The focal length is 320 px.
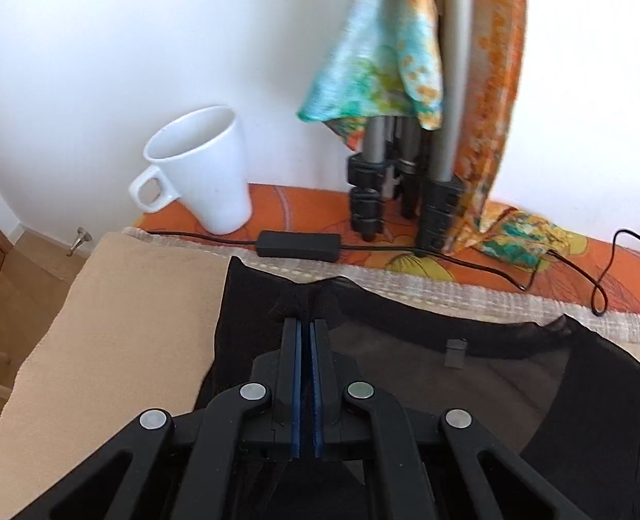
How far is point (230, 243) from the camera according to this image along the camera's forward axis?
26.8 cm

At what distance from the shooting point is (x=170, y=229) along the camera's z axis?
0.300 meters

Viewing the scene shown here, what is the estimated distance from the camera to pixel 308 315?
0.395ft

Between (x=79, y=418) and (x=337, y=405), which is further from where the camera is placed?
(x=79, y=418)

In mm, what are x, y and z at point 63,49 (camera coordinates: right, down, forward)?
(-303, -250, 218)

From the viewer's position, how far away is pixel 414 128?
16.9 centimetres

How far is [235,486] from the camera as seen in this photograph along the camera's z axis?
0.050m

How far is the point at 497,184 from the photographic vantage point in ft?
0.755

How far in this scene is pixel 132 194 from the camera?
0.202 m

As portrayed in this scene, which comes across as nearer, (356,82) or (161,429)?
(161,429)

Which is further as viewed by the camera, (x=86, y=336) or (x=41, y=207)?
(x=41, y=207)

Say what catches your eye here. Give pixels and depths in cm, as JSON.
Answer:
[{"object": "white mug", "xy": [202, 169], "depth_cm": 21.6}, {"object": "black garment", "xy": [478, 386], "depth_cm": 16.5}, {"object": "orange cloth", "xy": [297, 211], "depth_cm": 29.2}, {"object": "adapter", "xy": [300, 244], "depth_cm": 24.9}, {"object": "colourful scarf", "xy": [395, 66], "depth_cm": 13.4}]

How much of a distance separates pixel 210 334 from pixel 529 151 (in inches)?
10.82

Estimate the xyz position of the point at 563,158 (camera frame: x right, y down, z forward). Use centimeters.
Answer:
(19.4, -7.6, 18.5)

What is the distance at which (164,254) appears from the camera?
0.262 m

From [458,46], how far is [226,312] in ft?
0.695

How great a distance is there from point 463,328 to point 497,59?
0.163 meters

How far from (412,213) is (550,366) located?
165 millimetres
